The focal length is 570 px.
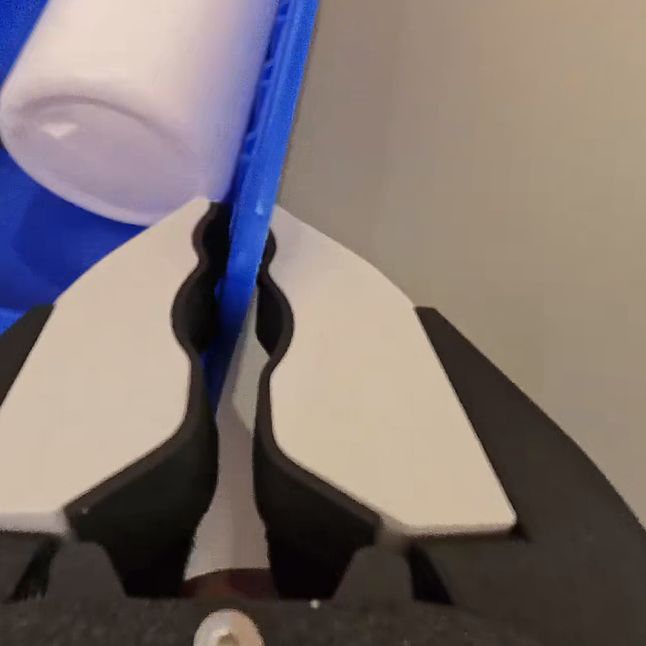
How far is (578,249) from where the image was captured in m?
0.24

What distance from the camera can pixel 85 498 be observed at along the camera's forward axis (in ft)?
0.21

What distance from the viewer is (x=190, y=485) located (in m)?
0.07

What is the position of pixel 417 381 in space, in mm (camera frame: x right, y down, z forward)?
(13, 8, 85)

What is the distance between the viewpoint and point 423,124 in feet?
0.83

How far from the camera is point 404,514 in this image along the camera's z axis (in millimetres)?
69

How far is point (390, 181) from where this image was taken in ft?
0.79

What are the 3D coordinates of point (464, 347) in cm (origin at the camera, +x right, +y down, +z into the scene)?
(2.1, 0.3, 9.2)

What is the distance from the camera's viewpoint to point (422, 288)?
224 mm

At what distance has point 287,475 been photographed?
0.233 ft

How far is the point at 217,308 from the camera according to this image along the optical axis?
4.45 inches
